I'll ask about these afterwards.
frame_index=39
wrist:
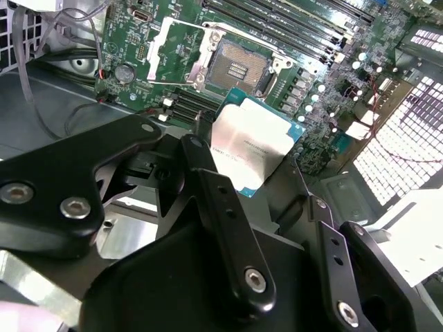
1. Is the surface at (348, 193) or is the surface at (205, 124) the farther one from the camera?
surface at (348, 193)
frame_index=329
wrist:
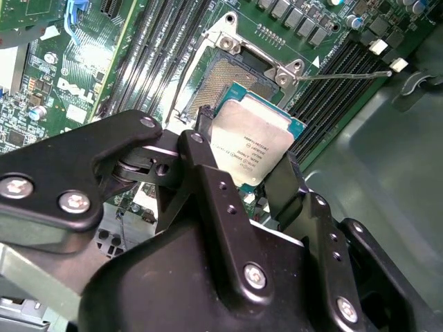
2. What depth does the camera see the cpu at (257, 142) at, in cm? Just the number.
14.6
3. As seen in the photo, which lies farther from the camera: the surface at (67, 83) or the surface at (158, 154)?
surface at (67, 83)
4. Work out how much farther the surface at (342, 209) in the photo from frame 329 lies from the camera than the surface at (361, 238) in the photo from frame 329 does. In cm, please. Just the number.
7.9
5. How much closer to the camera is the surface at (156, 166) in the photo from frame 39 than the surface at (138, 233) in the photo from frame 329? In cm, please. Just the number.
18.8
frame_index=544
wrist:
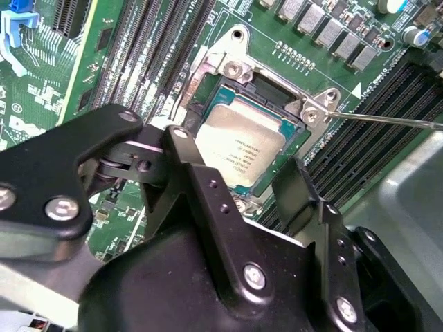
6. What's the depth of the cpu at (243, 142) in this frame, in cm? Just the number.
14.3
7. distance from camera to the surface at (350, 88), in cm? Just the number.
13.6
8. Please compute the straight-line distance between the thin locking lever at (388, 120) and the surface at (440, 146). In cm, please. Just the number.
6.7
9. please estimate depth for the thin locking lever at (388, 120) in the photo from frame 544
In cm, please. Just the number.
10.8
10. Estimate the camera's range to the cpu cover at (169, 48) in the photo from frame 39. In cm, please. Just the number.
28.6
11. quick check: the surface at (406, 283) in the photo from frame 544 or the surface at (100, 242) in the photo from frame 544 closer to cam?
surface at (406, 283) in the photo from frame 544
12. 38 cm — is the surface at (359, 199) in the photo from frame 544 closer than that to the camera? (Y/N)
Y
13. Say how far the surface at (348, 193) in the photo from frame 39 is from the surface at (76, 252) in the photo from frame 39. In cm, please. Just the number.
28.3
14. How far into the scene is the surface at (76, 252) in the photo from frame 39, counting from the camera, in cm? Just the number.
6.3
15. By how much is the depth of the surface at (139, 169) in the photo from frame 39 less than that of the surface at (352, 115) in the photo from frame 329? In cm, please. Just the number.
10.4
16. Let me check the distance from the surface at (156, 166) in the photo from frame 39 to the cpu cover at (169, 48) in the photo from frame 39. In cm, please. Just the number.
21.8
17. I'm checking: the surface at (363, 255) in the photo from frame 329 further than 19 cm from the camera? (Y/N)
N
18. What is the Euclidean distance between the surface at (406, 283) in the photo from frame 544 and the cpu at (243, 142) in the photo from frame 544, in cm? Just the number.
8.9
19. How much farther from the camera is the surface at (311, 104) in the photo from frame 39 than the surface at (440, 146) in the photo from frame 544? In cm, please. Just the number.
17.1
